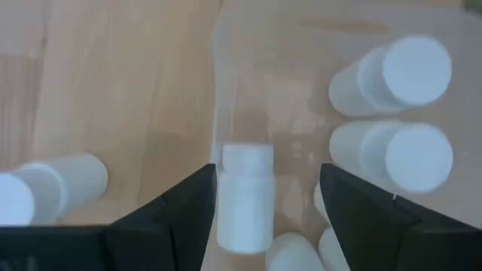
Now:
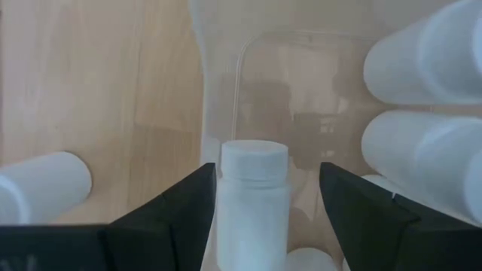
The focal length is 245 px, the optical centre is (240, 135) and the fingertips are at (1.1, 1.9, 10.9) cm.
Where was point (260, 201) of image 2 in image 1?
[254, 188]
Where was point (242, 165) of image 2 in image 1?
[240, 158]
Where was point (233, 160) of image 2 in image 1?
[233, 156]
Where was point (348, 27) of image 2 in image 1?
[317, 61]
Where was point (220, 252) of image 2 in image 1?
[221, 230]
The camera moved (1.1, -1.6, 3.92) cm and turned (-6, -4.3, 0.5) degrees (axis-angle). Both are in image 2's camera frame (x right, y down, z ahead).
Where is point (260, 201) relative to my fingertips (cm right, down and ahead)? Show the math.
Match in image 1: (254, 188)
Lens distortion: small
Corrected for the turn = (254, 188) rotated by (6, 4.3, -0.5) degrees = (273, 162)
Disparity in y = 162 - 201 = -39 px
Pixels from centre = 162 - 135 = 27 px
Depth = (focal length * move down - pixels from centre * move ahead) / disparity = (245 * (-1.6) - 27 * 3.92) / (-39) = (-392 - 105.84) / (-39) = -497.84 / (-39) = 12.8 cm
Right of the camera = (x - centre x) * depth / focal length = (260 - 240) * 12.8 / 245 = 1.0 cm
Down from the camera = (y - centre y) * depth / focal length = (201 - 135) * 12.8 / 245 = 3.4 cm
Offset = (right, down, depth) - fingertips = (1.0, 3.4, 12.8) - (1.1, 1.9, 10.9) = (-0.1, 1.5, 1.9) cm
Between the fingers? no
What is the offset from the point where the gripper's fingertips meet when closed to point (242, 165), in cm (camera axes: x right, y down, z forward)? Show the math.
Match in image 1: (240, 158)
Lens distortion: small
Corrected for the turn = (240, 158) rotated by (6, 4.3, -0.5) degrees = (258, 132)
Disparity in y = 132 - 165 = -33 px
Pixels from centre = 132 - 135 = -3 px
Depth = (focal length * move down - pixels from centre * move ahead) / disparity = (245 * (-1.6) - (-3) * 3.92) / (-33) = (-392 - (-11.76)) / (-33) = -380.24 / (-33) = 11.5 cm
Right of the camera = (x - centre x) * depth / focal length = (242 - 240) * 11.5 / 245 = 0.1 cm
Down from the camera = (y - centre y) * depth / focal length = (165 - 135) * 11.5 / 245 = 1.4 cm
Offset = (right, down, depth) - fingertips = (0.1, 1.4, 11.5) - (1.1, 1.9, 10.9) = (-1.0, -0.5, 0.6) cm
Between the fingers? maybe
